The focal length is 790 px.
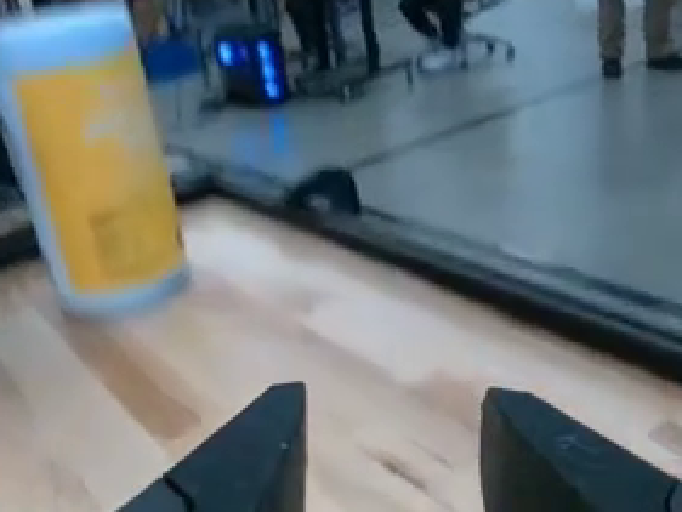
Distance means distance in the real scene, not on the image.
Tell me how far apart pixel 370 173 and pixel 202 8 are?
2.501m

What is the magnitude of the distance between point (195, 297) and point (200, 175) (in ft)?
0.848

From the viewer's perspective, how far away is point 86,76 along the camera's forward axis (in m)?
0.532

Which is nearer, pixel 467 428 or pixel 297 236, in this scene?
pixel 467 428

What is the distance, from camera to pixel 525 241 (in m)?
2.830

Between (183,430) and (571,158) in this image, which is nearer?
(183,430)

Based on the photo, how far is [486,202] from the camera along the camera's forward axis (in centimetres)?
323.7

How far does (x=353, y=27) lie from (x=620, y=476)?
224.39 inches

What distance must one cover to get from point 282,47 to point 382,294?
5.005 m

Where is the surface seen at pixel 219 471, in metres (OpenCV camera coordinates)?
(-0.012, 0.021, 0.076)

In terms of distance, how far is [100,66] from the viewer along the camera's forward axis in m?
0.536

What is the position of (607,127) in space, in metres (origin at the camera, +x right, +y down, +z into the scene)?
(1.301, -0.627, 3.898)

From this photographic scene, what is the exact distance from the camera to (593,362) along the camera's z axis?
0.441 m

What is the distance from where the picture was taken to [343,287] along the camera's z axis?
1.895ft

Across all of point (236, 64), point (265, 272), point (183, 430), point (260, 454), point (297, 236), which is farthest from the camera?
point (236, 64)

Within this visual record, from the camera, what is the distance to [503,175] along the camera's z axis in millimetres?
3482

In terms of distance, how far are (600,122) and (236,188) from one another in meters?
3.502

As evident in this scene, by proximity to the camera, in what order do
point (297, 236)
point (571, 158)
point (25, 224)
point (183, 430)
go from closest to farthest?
point (183, 430), point (297, 236), point (25, 224), point (571, 158)

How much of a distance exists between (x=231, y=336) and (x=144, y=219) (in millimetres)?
119

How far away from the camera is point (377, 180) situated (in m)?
3.678

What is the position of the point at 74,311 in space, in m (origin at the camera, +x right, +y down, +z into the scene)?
(-0.206, 0.043, 0.600)

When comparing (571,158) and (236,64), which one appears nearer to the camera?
(571,158)

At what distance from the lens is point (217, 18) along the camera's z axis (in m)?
5.596
